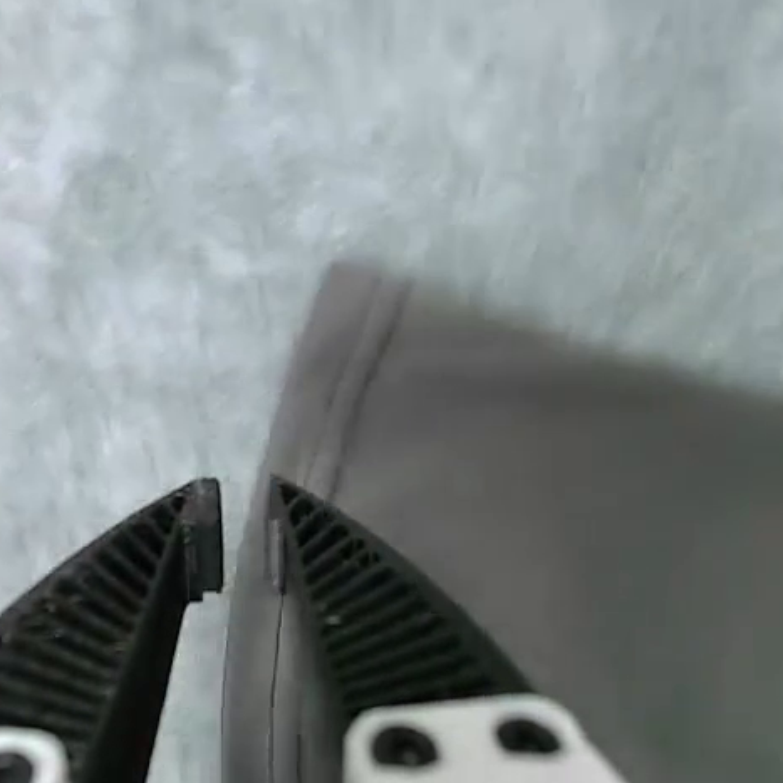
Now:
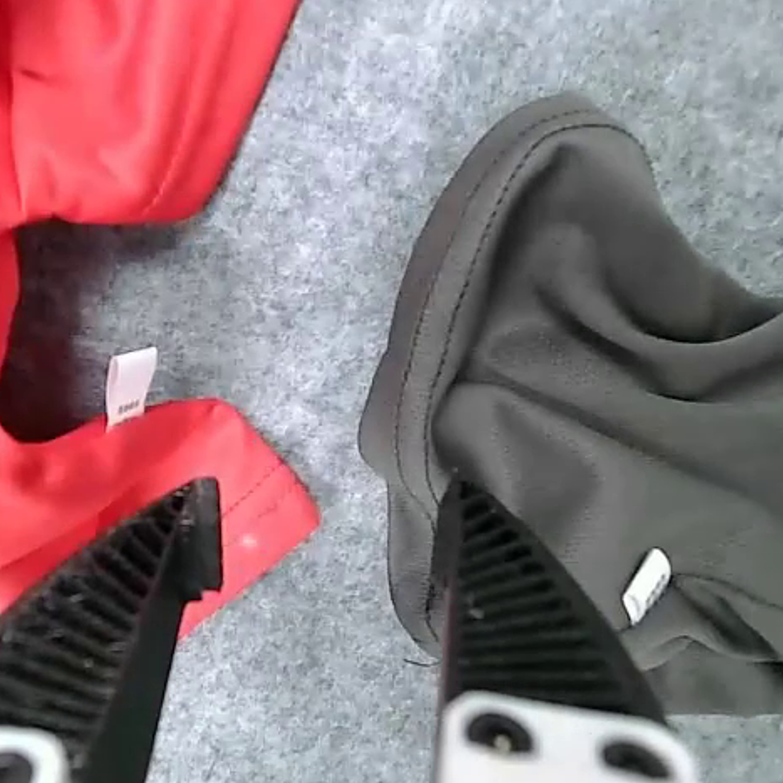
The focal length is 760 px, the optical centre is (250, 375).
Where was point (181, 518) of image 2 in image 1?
on the gripper
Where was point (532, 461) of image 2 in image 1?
hidden
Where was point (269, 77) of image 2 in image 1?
out of view
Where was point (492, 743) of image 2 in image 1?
on the gripper
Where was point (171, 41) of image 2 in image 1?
out of view
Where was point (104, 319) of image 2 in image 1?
out of view
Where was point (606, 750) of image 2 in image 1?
on the gripper
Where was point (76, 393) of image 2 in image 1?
out of view
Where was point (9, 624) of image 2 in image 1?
on the gripper
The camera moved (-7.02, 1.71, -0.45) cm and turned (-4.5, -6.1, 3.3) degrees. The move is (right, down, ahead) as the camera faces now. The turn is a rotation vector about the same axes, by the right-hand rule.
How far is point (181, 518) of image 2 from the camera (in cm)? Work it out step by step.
In image 1: it moves with the camera, so can't triangulate
Depth by eye ≈ 11.9 cm
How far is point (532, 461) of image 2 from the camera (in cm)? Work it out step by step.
In image 1: hidden, so can't triangulate
Depth by eye ≈ 18.6 cm
